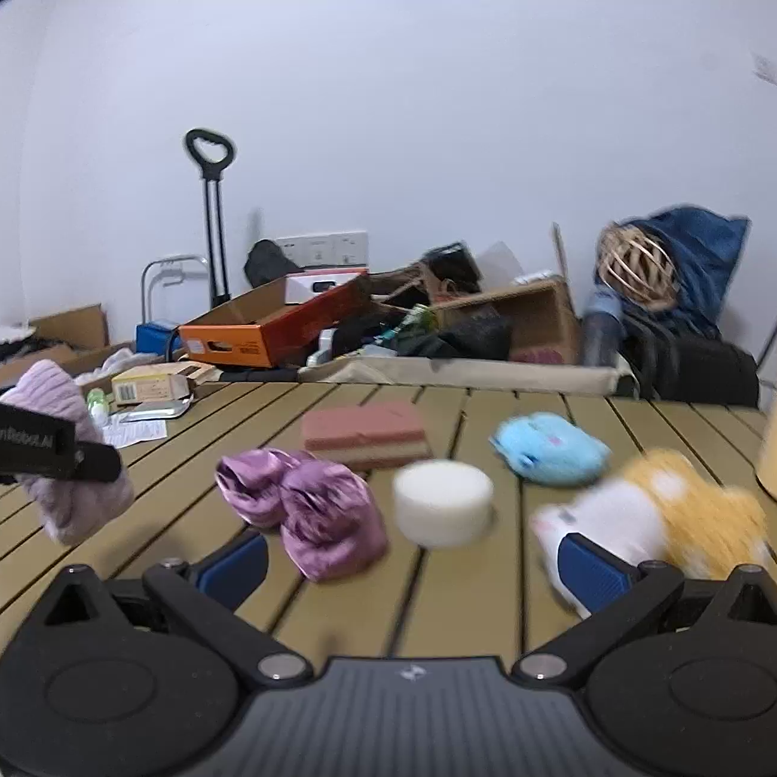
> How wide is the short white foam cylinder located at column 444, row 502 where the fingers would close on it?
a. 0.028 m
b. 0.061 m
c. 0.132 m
b. 0.061 m
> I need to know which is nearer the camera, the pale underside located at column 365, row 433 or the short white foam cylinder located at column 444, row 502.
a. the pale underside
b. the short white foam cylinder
b. the short white foam cylinder
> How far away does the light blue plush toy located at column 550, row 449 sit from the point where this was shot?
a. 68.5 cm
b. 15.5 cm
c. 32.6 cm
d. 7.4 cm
c. 32.6 cm
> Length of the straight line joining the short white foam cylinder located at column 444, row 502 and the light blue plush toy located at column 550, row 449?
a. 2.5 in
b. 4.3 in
b. 4.3 in
